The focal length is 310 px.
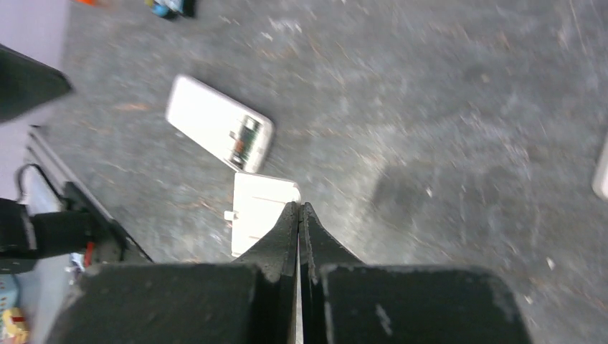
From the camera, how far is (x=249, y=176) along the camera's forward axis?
5.95 inches

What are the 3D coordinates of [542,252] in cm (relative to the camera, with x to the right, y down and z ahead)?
(13.1, 4.4, 16.8)

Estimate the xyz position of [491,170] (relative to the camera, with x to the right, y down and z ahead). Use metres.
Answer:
(0.111, -0.002, 0.181)

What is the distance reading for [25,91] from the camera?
18.4 cm

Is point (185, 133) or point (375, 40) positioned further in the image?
point (185, 133)

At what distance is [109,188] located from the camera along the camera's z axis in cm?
43.9

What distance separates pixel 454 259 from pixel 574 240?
0.06 m

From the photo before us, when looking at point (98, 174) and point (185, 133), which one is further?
point (98, 174)

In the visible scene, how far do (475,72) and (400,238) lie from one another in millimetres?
114

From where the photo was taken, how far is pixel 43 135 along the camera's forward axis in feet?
1.91

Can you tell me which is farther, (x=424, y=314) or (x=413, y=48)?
(x=413, y=48)

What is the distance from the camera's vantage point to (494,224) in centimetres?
18.0

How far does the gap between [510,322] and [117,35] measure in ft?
1.70

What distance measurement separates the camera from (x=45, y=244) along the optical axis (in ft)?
1.29

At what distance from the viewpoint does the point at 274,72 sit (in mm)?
269

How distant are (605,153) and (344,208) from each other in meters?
0.15

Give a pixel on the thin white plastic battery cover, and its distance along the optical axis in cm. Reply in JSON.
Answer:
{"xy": [262, 208], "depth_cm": 15.0}

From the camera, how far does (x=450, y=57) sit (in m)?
0.19
